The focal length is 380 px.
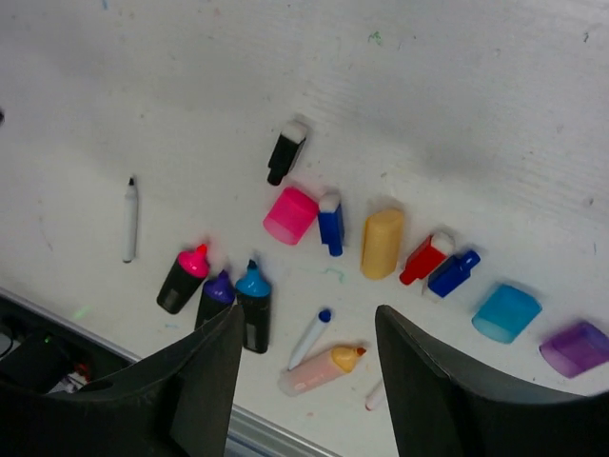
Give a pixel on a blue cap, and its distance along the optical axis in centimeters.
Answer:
(330, 224), 22.4 centimeters

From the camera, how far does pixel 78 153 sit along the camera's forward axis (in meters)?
0.283

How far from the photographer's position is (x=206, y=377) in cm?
10.1

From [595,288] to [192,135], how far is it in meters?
0.252

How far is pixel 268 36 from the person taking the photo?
192mm

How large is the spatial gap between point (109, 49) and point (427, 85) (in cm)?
19.1

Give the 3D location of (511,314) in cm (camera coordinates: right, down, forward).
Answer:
(11.5, 4.6, 21.5)

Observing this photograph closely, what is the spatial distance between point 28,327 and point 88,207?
0.813 ft

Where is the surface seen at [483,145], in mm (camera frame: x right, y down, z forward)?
(85, -44, 184)

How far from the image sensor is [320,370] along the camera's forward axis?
0.300 metres

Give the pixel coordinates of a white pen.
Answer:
(309,338)

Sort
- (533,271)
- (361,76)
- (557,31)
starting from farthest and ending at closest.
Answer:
(533,271) → (361,76) → (557,31)

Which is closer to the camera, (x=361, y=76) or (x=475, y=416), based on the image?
(x=475, y=416)

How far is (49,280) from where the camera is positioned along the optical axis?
0.400 meters

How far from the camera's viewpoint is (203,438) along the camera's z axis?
0.320 feet

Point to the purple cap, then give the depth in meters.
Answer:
(575, 347), 0.211 meters

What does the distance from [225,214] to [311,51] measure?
0.409 ft

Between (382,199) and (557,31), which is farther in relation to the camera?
(382,199)

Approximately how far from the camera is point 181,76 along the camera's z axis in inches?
8.67

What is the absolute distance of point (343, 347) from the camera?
11.55 inches
